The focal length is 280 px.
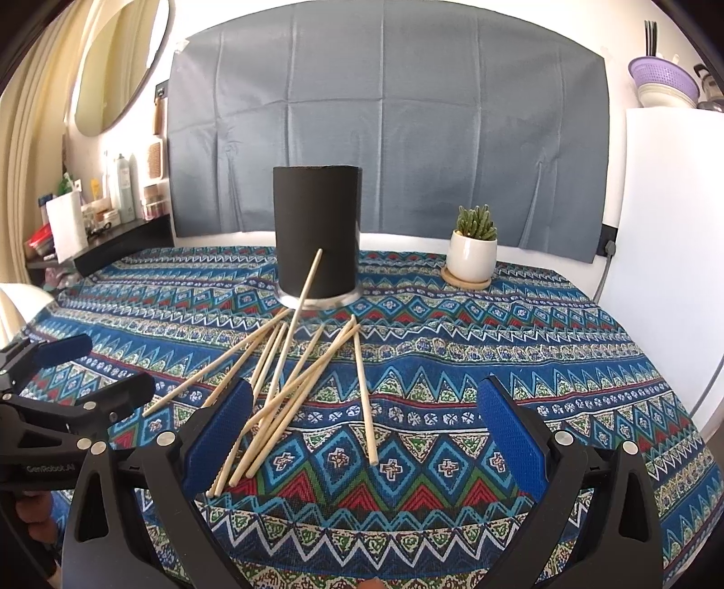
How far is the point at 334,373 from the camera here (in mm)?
234

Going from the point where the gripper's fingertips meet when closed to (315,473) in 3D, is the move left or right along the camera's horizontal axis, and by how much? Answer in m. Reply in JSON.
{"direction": "left", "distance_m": 0.030}

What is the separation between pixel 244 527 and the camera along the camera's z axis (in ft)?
0.35

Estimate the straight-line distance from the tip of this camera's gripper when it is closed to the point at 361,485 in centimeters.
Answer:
7.5

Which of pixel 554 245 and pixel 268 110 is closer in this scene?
pixel 268 110

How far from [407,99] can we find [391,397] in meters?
0.57

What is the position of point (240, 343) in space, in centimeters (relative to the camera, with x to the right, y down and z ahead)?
(-11.7, 4.1, 25.1)

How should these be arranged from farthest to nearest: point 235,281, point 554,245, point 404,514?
point 554,245, point 235,281, point 404,514

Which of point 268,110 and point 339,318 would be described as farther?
point 268,110

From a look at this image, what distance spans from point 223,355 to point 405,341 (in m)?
0.18

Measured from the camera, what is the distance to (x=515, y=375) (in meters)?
0.23

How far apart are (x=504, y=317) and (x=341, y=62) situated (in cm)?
59.8

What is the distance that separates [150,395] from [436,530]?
17.6 cm

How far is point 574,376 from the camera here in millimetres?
219

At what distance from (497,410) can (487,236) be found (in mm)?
349

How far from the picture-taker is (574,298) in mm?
387

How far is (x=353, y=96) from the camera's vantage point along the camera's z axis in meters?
0.48

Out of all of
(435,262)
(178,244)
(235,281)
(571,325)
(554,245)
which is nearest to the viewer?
(571,325)

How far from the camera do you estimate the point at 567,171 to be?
1.570ft

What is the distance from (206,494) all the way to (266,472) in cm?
4.3

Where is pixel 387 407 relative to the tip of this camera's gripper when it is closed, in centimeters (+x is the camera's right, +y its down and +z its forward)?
(1.7, 3.9, 5.9)

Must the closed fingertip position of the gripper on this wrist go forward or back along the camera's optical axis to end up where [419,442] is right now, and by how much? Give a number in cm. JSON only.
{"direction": "forward", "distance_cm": 4.2}

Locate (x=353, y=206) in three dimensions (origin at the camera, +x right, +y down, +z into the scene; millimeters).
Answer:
(-9, -108, 306)

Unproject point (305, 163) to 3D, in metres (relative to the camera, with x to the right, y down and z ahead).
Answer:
(-0.124, -0.305, 0.556)

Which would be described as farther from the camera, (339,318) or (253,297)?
(253,297)

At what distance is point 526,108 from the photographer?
430mm

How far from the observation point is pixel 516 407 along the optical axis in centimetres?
8.0
